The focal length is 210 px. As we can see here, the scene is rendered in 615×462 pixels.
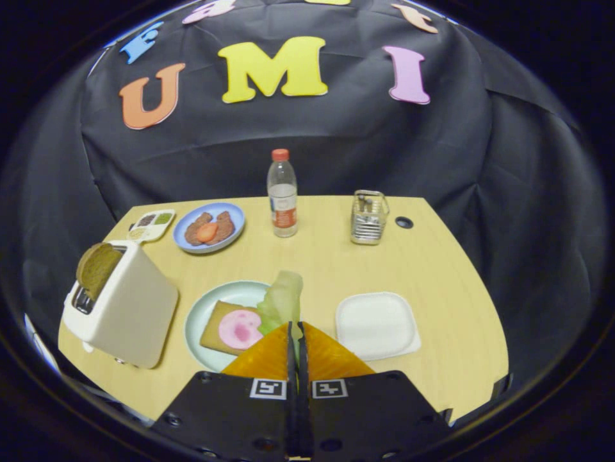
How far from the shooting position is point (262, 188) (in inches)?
30.50

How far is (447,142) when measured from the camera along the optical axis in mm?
620

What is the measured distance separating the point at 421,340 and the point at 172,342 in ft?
1.463

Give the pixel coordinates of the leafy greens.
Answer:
[282,301]

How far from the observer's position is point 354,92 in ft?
1.719

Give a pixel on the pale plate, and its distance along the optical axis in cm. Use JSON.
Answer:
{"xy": [204, 308], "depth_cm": 31.9}

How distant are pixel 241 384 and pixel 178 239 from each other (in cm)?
52.6

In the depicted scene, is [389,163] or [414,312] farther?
[389,163]

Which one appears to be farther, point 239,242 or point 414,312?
point 239,242

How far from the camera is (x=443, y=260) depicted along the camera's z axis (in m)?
0.438

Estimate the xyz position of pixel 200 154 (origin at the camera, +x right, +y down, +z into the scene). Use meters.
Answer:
(-0.401, -0.332, 0.651)

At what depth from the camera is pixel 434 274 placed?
0.403 m

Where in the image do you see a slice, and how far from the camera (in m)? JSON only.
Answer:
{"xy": [220, 330], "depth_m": 0.278}

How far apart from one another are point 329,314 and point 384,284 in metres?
0.136

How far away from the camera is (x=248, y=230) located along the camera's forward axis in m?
0.537

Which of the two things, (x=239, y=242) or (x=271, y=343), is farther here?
(x=239, y=242)

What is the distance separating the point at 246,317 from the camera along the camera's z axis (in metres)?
0.303

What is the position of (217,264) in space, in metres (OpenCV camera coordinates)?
(-0.203, 0.087, 0.430)

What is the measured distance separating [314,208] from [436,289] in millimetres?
426

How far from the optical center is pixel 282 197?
1.400 ft
